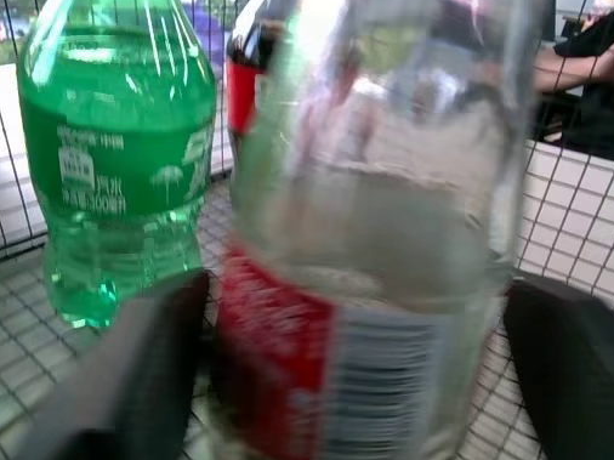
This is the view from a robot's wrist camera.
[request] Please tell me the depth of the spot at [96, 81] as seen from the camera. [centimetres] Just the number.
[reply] 14.1
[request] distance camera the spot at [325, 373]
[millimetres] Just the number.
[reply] 66
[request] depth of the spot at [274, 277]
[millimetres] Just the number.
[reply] 67
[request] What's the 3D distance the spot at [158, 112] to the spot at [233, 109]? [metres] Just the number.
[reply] 0.096
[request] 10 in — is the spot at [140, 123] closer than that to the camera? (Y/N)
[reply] Y
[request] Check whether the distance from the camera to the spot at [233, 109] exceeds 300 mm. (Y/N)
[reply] N
